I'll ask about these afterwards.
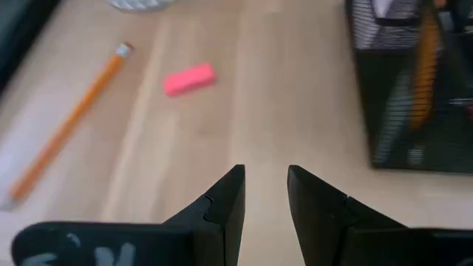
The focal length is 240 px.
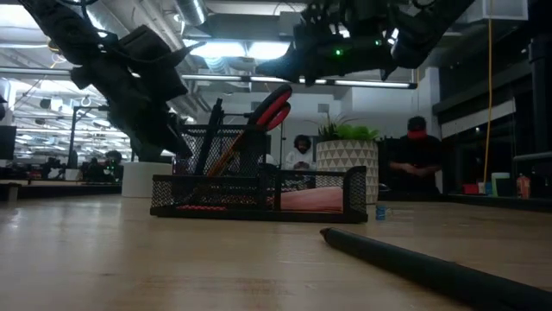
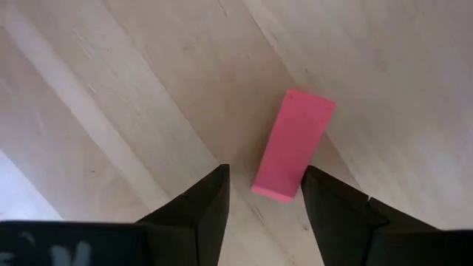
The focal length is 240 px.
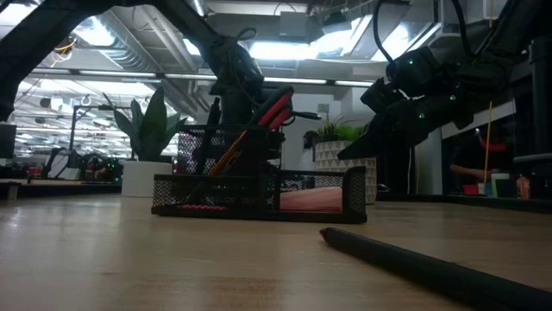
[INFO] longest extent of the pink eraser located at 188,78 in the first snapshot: 0.05 m
